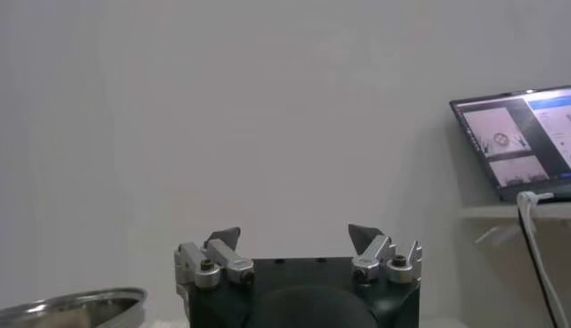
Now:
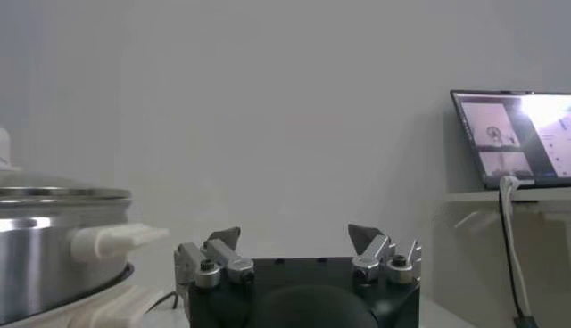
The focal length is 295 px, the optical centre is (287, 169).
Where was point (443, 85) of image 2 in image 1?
[442, 96]
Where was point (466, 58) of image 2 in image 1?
[460, 65]
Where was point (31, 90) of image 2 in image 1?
[34, 164]
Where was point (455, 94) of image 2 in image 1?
[455, 105]
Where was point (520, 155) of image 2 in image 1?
[532, 159]
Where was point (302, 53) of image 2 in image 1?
[295, 86]
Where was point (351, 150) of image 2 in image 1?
[357, 177]
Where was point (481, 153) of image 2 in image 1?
[491, 163]
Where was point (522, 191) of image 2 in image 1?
[542, 207]
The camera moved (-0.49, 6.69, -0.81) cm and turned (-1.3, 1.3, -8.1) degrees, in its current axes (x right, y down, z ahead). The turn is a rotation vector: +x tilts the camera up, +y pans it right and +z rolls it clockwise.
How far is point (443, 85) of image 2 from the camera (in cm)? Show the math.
In image 1: (442, 96)
Lens distortion: small
With the camera's turn undone = (442, 96) rotated by (1.3, -1.3, 8.1) degrees = (443, 112)
Shift in y = 112 - 85 = 27 px
Pixels from centre = 112 - 169 = -57 px
Depth = (focal length · move down - pixels from centre · move ahead) / shift = (295 · 6.69 - (-57) · (-0.81)) / 27 = (1973.55 - 46.17) / 27 = 1927.38 / 27 = 71.4 cm
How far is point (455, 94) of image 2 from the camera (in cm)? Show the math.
In image 1: (455, 105)
Lens distortion: small
With the camera's turn undone = (455, 105) rotated by (1.3, -1.3, 8.1) degrees = (455, 123)
Shift in y = 123 - 94 = 29 px
Pixels from centre = 123 - 169 = -46 px
Depth = (focal length · move down - pixels from centre · move ahead) / shift = (295 · 6.69 - (-46) · (-0.81)) / 29 = (1973.55 - 37.26) / 29 = 1936.29 / 29 = 66.8 cm
